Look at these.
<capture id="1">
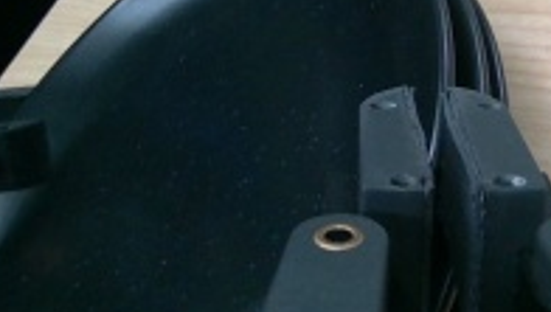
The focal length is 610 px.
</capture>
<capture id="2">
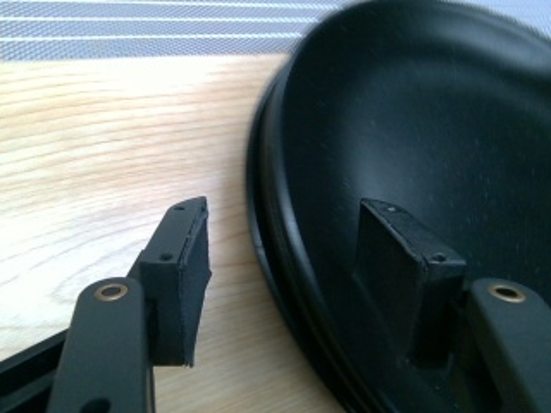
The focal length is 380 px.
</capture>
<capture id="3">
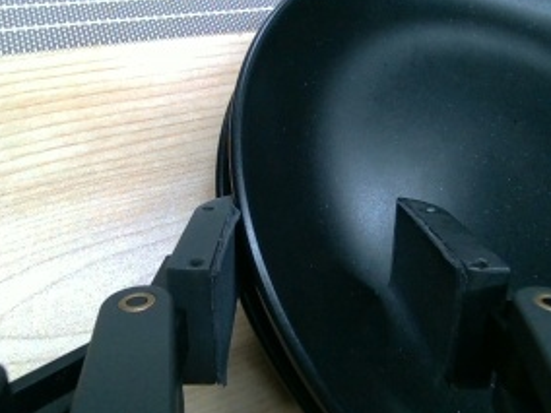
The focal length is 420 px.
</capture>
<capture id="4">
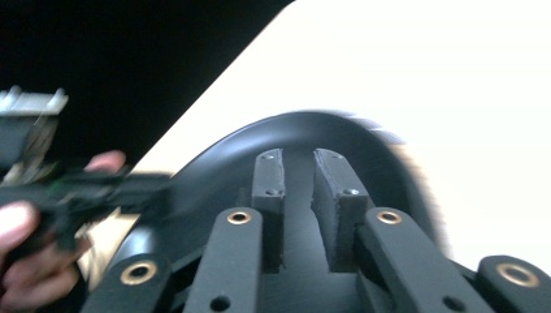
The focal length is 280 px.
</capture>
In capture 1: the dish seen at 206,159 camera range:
22.1cm
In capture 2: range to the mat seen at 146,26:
18.2cm
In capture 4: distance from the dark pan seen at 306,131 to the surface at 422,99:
9.4cm
